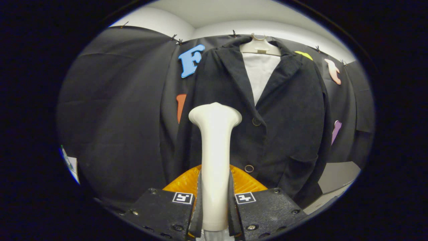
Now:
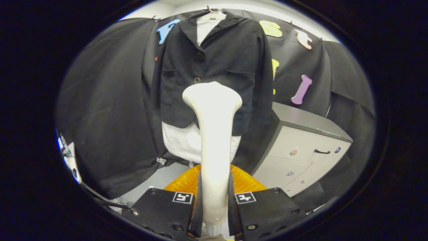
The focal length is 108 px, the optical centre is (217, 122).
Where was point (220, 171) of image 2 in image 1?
on the gripper
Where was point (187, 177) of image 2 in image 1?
on the gripper
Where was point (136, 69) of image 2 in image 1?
[154, 107]
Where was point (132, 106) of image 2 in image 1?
[146, 151]
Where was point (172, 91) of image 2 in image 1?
hidden
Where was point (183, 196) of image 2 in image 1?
on the gripper
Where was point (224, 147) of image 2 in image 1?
moved
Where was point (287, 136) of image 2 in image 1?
out of view
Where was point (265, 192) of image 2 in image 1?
on the gripper
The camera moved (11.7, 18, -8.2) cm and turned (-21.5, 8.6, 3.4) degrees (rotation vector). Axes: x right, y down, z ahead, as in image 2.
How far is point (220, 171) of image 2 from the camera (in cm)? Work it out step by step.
In image 1: it moves with the camera, so can't triangulate
Depth ≈ 10.5 cm
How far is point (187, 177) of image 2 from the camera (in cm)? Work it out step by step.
In image 1: it moves with the camera, so can't triangulate
Depth ≈ 10.0 cm
